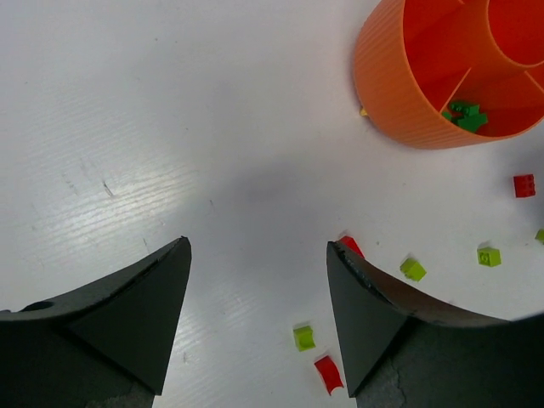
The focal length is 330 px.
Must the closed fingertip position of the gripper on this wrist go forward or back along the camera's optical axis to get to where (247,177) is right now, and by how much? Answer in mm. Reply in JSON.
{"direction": "forward", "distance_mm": 145}

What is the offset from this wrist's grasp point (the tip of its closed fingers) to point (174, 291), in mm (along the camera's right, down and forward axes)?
(-31, 15, -23)

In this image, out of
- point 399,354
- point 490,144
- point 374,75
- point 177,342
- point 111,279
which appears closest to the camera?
point 399,354

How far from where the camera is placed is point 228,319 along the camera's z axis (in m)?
0.294

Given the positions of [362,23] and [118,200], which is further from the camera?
[362,23]

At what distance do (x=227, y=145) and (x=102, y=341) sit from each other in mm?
231

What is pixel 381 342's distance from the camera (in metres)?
0.077

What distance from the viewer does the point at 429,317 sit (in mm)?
67

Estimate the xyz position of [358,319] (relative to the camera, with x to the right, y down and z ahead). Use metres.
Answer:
(0.026, 0.033, 0.097)

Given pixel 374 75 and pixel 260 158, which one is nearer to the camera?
pixel 374 75

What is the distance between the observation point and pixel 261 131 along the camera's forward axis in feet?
0.969

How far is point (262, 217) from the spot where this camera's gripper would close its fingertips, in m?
0.149

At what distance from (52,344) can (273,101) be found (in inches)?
10.63

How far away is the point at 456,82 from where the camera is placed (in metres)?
0.232

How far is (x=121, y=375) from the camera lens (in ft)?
0.271

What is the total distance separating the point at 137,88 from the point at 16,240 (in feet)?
0.500

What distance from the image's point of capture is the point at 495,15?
0.254m

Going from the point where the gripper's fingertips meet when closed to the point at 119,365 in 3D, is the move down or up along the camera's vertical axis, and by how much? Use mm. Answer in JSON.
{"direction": "down", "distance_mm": 22}

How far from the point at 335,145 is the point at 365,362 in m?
0.245

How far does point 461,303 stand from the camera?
0.349m

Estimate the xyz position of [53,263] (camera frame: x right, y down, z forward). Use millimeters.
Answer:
(-173, 45, 262)

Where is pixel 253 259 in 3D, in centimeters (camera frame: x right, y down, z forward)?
(-1.5, 4.8, 29.8)

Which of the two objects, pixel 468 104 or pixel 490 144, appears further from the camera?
pixel 490 144

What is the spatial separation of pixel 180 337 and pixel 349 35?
1.031 ft

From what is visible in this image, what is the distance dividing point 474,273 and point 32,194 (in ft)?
1.385

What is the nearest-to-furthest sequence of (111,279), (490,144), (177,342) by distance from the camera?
1. (111,279)
2. (177,342)
3. (490,144)

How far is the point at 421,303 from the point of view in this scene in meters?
0.079
